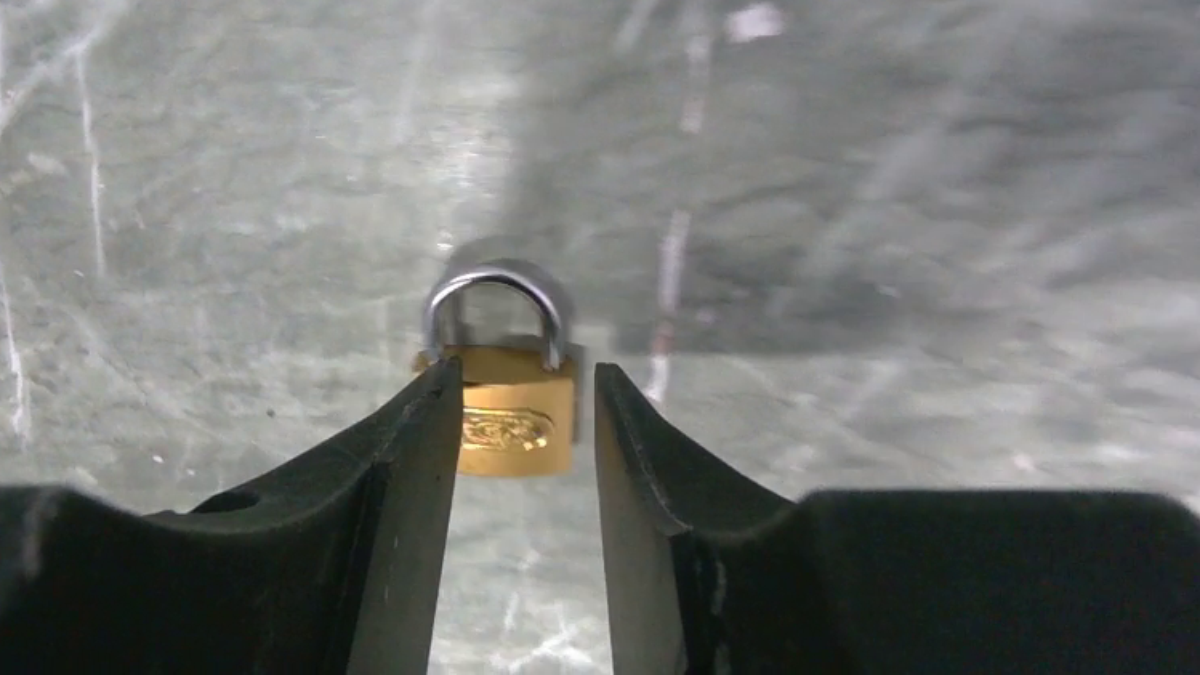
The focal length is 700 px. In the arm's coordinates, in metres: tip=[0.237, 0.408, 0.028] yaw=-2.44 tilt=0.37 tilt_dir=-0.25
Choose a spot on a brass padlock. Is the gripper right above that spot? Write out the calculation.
Brass padlock: at (518, 379)
Where the gripper would land: (534, 352)
Offset right in the picture ≈ -0.003 m
Offset up in the picture ≈ -0.005 m
Picture right, in the arm's axes = (cos(yaw), sin(yaw)) = (cos(-2.44), sin(-2.44)) = (-0.764, -0.645)
Picture up, in the arm's axes = (-sin(yaw), cos(yaw)) = (0.645, -0.764)
Move = offset right × picture right + offset up × picture up = -0.003 × (-0.764, -0.645) + (-0.005) × (0.645, -0.764) = (-0.001, 0.006) m
Target = tip + move = (0.237, 0.408) + (-0.001, 0.006) = (0.236, 0.414) m
Distance to move = √((-0.001)² + 0.006²) = 0.006 m
Lined up (within 0.02 m)? 0.006 < 0.02, so yes
